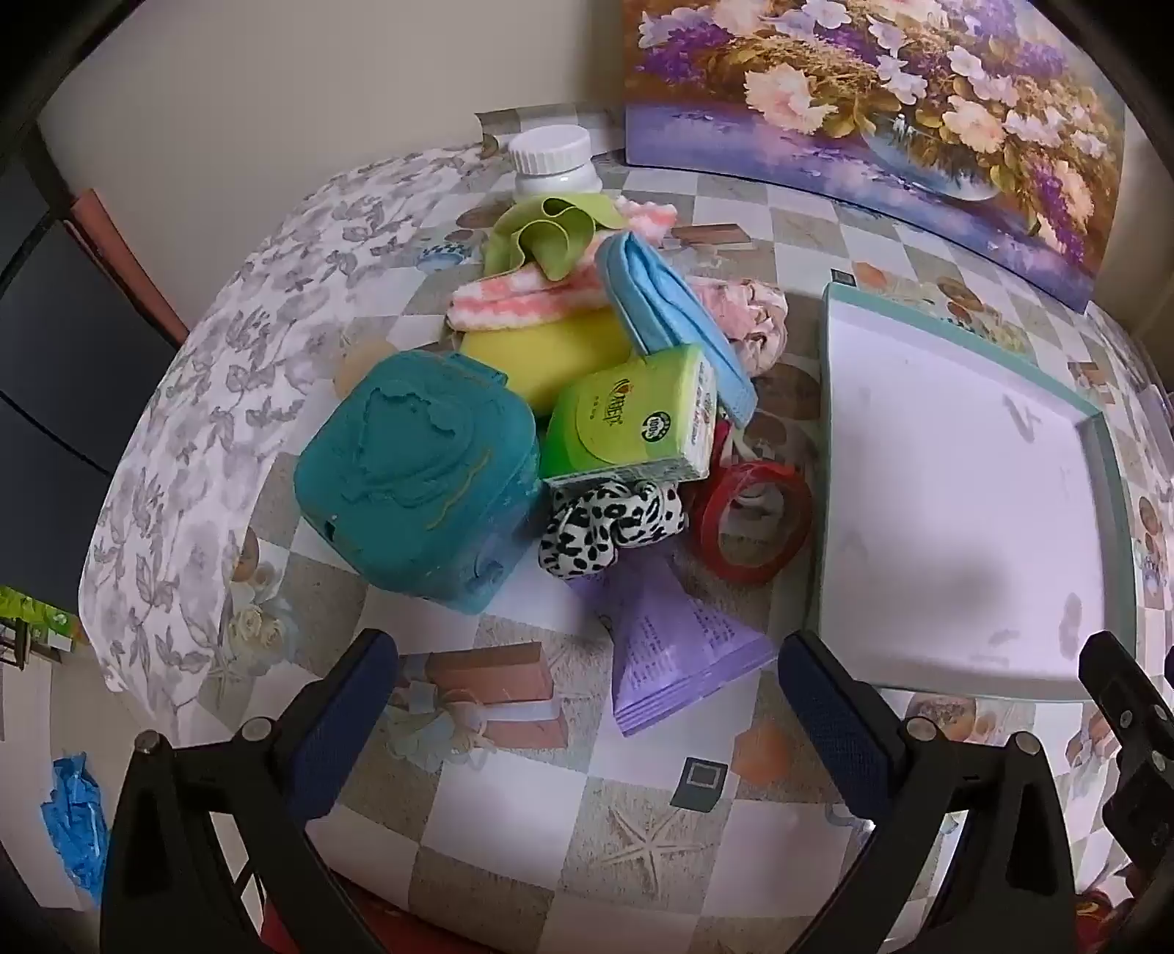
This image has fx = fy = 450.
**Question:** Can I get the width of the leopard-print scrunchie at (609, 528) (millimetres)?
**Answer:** approx. 26 millimetres

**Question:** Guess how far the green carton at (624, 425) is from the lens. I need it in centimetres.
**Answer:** approx. 14.9 centimetres

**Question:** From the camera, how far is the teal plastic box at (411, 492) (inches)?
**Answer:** approx. 5.4 inches

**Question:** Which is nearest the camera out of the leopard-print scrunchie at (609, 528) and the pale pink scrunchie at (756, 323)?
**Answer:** the leopard-print scrunchie

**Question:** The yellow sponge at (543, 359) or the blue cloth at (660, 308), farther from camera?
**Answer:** the yellow sponge

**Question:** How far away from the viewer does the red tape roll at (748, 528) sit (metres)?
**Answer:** approx. 0.207 metres

